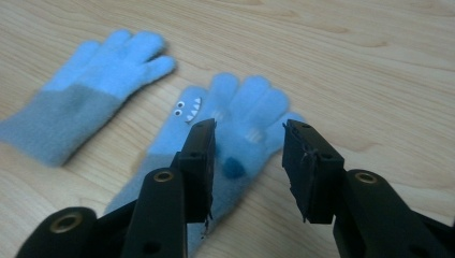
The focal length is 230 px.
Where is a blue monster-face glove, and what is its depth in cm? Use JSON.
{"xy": [111, 67], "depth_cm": 18.1}
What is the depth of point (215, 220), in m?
0.14
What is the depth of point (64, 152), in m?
0.15
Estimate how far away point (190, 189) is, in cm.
7.6
